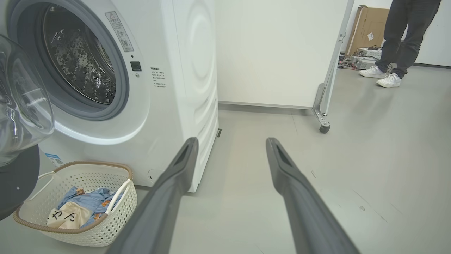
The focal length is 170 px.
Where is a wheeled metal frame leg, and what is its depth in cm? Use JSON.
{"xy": [320, 115], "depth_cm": 102.9}
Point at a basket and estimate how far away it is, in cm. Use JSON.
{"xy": [86, 175], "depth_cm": 61.7}
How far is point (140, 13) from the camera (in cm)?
31.8
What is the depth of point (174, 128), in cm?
46.8
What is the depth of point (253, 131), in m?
1.01
